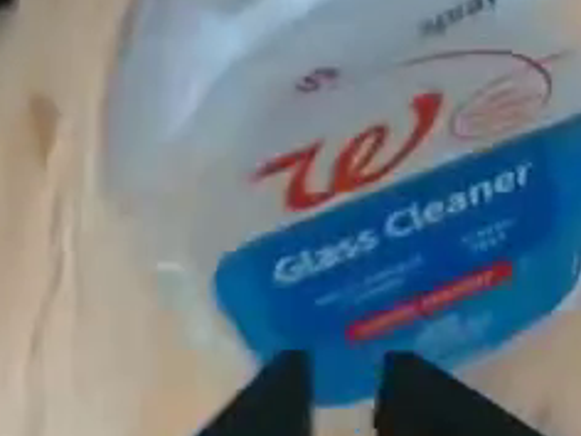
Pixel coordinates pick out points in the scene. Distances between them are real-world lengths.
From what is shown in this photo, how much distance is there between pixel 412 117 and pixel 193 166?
0.038m

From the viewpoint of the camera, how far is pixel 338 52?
12.8 cm

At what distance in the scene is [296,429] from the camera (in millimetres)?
79

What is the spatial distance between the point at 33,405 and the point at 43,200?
9.3cm

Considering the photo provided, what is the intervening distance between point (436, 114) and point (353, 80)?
17mm

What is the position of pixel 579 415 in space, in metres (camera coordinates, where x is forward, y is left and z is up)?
(0.220, -0.080, -0.055)

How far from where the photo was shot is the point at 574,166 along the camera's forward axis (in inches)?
5.93

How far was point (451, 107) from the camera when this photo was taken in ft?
0.454

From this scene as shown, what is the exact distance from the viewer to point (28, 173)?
0.339 metres

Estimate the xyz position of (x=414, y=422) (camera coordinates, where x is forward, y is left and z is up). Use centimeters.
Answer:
(8.6, -1.4, -2.2)

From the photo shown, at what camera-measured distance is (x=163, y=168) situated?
0.133m

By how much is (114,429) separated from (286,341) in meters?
0.119

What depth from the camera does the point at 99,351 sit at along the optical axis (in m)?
0.274

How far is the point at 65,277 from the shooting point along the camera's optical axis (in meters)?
0.298

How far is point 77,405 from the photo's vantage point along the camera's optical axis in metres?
0.263

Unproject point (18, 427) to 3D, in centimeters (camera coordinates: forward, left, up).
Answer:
(26.3, 9.1, -7.0)

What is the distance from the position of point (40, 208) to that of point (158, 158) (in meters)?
0.207
